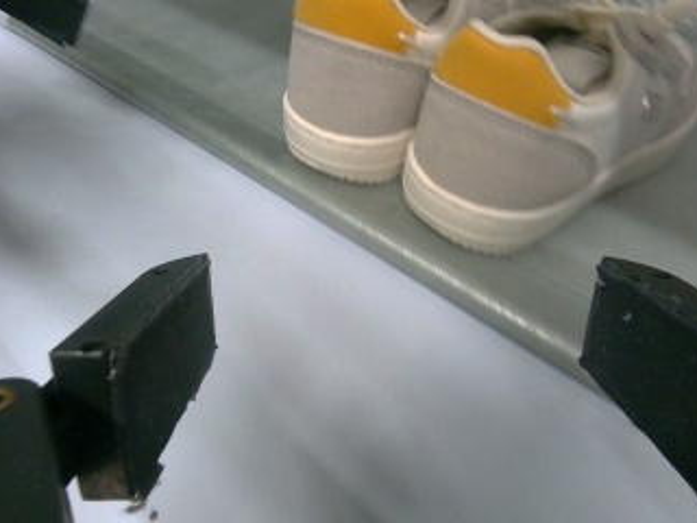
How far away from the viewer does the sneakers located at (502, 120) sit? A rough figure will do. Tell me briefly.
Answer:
Maybe 14 cm.
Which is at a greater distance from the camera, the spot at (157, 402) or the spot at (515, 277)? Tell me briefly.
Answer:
The spot at (515, 277), it's more distant.
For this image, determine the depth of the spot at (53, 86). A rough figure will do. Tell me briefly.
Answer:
I'd say 24 cm.
